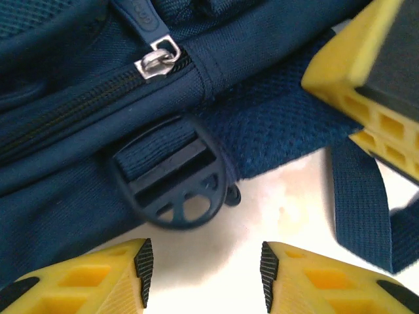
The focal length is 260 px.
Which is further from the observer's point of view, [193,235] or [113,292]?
[193,235]

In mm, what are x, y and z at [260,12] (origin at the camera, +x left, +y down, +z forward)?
(-20, -53, 92)

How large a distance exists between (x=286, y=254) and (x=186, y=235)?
55mm

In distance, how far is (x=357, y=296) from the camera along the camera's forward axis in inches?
2.28

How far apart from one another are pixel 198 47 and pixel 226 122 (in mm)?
28

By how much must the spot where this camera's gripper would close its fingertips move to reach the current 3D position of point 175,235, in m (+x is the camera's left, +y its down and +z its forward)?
(0.014, 0.001, 0.026)

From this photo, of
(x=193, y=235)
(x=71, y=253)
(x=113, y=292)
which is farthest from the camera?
(x=193, y=235)

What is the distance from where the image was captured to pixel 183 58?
0.280 ft

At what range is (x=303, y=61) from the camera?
0.341 ft

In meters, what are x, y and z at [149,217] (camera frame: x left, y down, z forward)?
(0.016, 0.017, 0.075)

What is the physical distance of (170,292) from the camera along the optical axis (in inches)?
4.60

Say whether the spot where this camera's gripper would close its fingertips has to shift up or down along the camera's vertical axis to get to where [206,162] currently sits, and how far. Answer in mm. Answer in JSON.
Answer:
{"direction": "up", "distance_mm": 33}

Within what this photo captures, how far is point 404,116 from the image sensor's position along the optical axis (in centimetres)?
6.2

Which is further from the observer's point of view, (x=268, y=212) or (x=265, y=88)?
(x=268, y=212)

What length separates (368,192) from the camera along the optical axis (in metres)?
0.128

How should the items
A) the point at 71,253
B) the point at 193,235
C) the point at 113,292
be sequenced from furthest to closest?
the point at 193,235 > the point at 71,253 > the point at 113,292

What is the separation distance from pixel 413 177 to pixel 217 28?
0.279ft

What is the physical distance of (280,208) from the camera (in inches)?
5.16

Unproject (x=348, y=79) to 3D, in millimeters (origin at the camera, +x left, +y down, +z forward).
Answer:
(-39, -22, 69)

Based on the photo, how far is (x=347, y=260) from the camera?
0.450ft

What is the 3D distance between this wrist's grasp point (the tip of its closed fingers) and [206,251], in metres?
0.030

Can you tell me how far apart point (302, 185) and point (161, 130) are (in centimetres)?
8.6

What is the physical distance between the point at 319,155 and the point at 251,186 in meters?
0.043

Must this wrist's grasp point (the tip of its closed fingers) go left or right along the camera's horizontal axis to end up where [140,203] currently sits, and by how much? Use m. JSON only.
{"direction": "left", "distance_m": 0.020}

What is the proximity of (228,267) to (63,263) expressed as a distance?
7.6 cm

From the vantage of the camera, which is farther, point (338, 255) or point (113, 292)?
point (338, 255)

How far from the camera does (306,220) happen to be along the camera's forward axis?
0.134 m
